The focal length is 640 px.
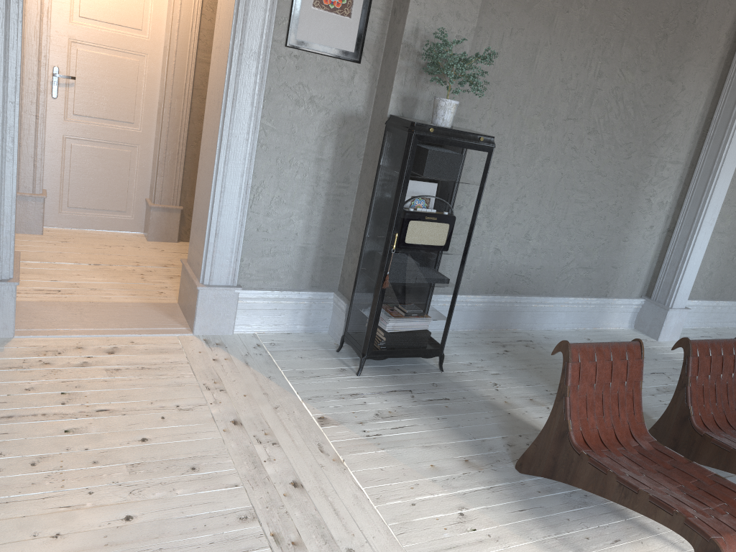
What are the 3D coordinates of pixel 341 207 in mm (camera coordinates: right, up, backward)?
(-334, 427, -3961)

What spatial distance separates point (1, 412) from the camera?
8.75 feet

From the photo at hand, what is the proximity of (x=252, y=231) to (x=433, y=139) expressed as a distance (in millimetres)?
1197

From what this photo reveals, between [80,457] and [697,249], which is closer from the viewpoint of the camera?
[80,457]

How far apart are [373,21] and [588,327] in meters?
3.16

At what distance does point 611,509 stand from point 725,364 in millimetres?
1081

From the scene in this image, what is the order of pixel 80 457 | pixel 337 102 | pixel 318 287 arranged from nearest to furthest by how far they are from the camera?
pixel 80 457 < pixel 337 102 < pixel 318 287

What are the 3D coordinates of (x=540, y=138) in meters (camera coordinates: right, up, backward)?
(1.02, 0.97, -4.51)

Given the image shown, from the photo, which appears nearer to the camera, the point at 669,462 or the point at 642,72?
the point at 669,462

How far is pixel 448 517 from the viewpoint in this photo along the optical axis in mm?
2631

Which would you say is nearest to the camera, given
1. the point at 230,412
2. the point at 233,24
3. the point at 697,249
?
the point at 230,412

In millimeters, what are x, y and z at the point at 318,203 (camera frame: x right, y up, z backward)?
(-468, 440, -3879)

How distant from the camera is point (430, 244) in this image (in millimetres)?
3607

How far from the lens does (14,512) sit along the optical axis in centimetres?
217

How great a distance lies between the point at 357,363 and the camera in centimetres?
385

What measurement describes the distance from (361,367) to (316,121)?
1.45m

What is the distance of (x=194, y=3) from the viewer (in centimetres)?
479

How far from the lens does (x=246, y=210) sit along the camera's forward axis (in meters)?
3.65

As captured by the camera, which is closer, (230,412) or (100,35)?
(230,412)

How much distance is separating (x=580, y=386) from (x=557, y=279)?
7.68 ft

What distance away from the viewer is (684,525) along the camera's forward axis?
7.56 ft

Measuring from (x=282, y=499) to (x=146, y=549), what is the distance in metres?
0.55

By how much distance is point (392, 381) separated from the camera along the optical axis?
3.72m
